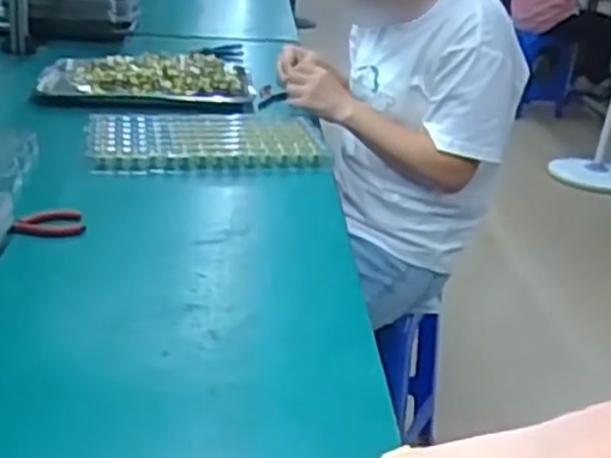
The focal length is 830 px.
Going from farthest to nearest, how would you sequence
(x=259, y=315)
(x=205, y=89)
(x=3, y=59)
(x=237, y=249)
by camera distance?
(x=3, y=59) → (x=205, y=89) → (x=237, y=249) → (x=259, y=315)

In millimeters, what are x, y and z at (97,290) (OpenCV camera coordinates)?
(-198, 59, 777)

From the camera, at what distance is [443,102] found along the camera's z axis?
1.231 meters

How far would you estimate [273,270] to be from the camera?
0.844 m

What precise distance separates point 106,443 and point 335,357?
214 mm

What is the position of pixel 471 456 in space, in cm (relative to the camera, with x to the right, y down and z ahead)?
(4.8, 6.6, 24.2)

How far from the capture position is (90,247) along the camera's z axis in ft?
2.803

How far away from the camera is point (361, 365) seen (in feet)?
2.307

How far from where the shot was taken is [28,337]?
0.695 m

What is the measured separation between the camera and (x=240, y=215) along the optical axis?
0.957m

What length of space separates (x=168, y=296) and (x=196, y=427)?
0.195 m

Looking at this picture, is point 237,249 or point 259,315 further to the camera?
point 237,249

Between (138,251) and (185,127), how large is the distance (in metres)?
0.379

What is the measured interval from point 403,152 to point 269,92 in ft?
0.935

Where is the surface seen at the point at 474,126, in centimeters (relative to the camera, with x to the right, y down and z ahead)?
(24.3, -14.8, 122.4)

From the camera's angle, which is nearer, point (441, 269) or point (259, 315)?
point (259, 315)

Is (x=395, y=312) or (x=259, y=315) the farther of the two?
(x=395, y=312)

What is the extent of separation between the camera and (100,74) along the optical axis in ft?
4.523

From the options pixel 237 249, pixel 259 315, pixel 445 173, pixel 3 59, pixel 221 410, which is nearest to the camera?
pixel 221 410

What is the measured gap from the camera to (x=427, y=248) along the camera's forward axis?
1354 mm

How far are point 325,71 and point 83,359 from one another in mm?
747

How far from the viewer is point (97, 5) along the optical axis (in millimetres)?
1686

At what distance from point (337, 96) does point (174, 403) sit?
74.2 centimetres
